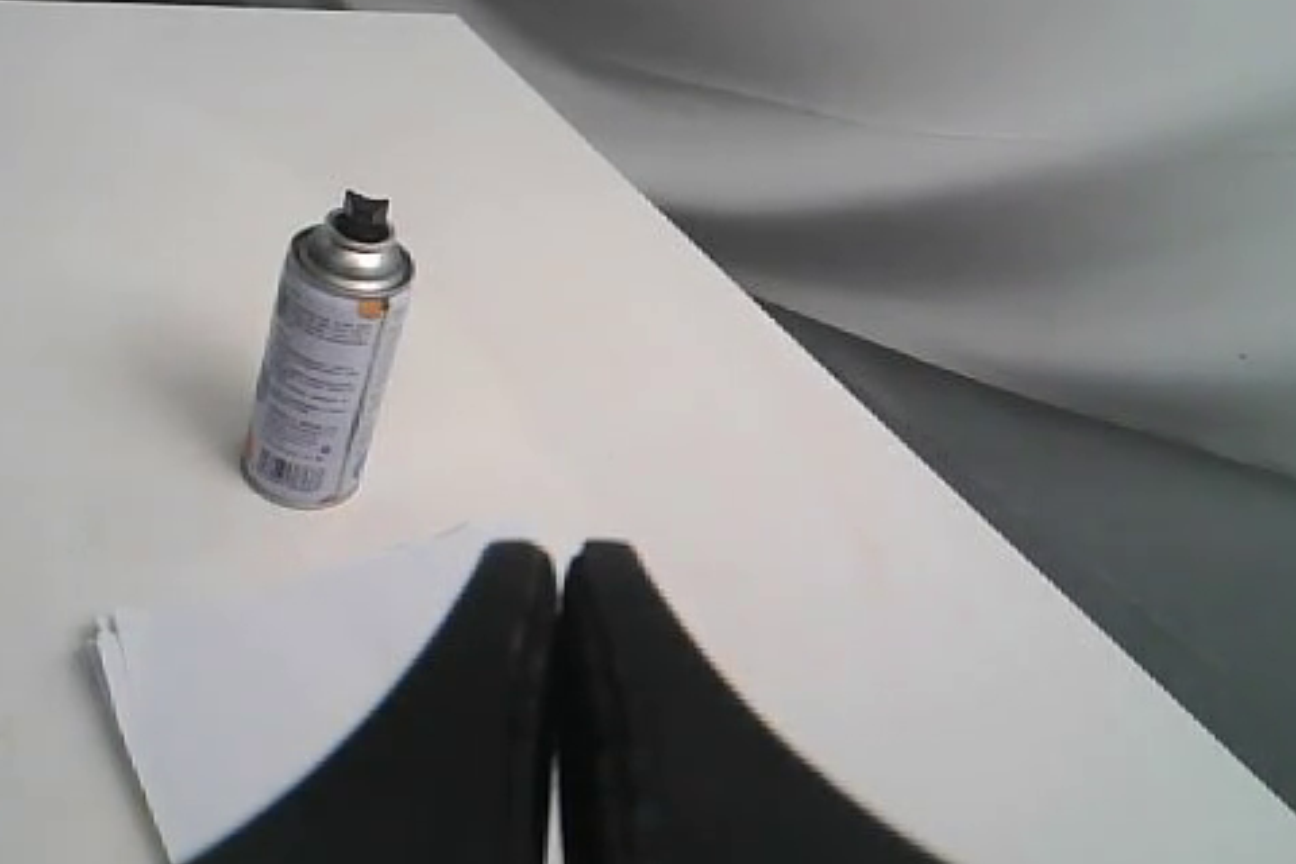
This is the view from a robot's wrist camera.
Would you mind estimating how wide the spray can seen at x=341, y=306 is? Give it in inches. Approximately 2.1 inches.
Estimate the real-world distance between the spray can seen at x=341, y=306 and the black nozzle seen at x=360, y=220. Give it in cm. Roughly 3.9 centimetres in a straight line.
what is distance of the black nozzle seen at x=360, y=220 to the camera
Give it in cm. Maybe 57.9 centimetres.
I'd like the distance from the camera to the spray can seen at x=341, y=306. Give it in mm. Maybe 571 millimetres.
